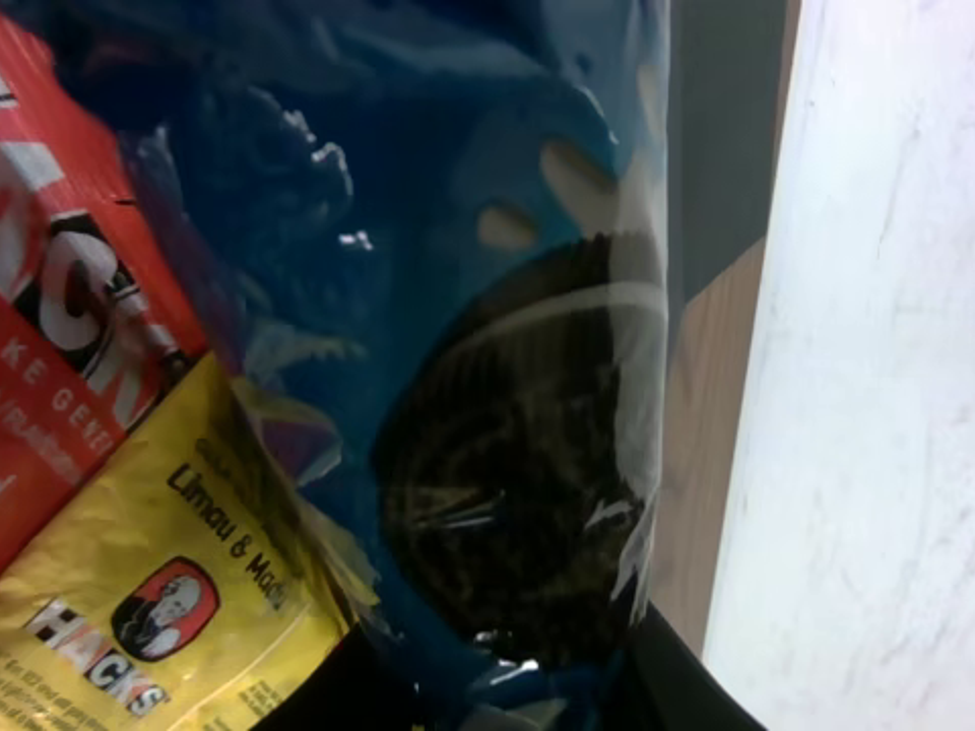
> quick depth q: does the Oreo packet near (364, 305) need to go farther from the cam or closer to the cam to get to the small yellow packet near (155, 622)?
farther
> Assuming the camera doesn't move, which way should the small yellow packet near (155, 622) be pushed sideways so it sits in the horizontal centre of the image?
right
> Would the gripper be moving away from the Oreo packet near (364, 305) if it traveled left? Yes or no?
no
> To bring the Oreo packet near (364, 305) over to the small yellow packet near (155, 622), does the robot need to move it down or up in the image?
down
